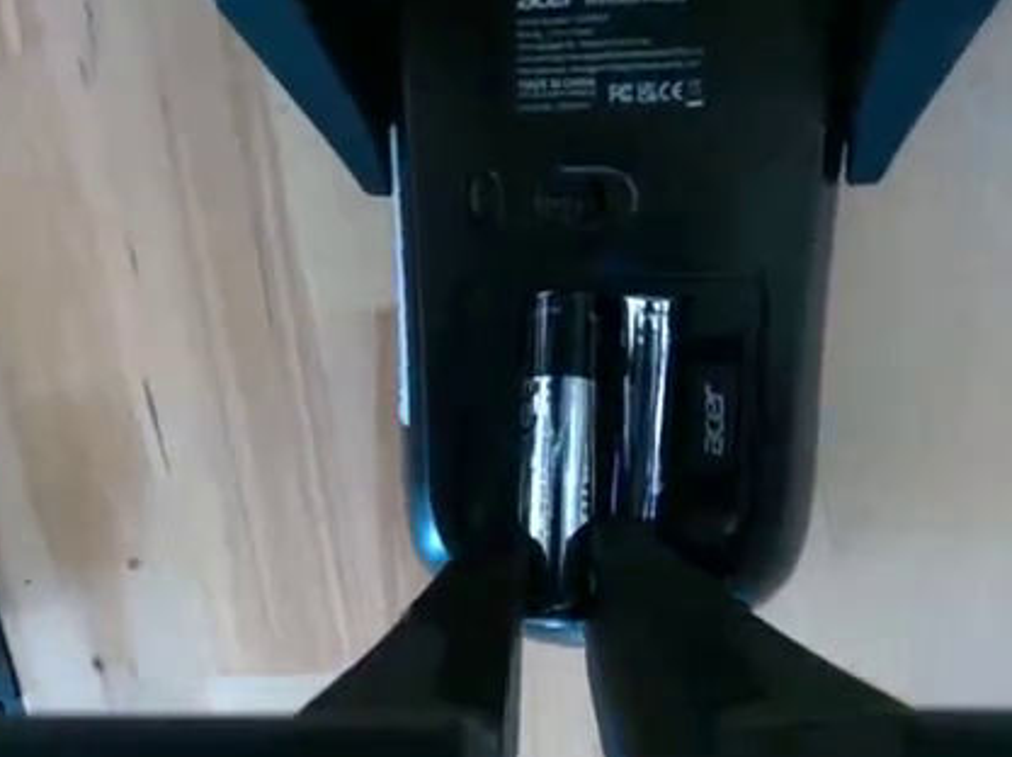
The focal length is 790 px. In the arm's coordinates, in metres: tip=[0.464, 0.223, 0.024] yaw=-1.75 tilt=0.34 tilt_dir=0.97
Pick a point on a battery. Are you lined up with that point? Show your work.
Battery: pixel (547, 452)
Spot straight below the gripper: (602, 482)
Gap right in the image ≈ 0.000 m
Gap up in the image ≈ 0.016 m
Image right, in the arm's axes = (cos(yaw), sin(yaw)) = (cos(-1.75), sin(-1.75)) = (-0.178, -0.984)
Image up, in the arm's axes = (-sin(yaw), cos(yaw)) = (0.984, -0.178)
Move = gap right × image right + gap up × image up = 0.000 × (-0.178, -0.984) + 0.016 × (0.984, -0.178) = (0.016, -0.003) m
Target = tip + move = (0.464, 0.223) + (0.016, -0.003) = (0.480, 0.220) m
Distance to move = √(0.016² + (-0.003)²) = 0.016 m
Lined up (within 0.02 m)? 0.016 < 0.02, so yes
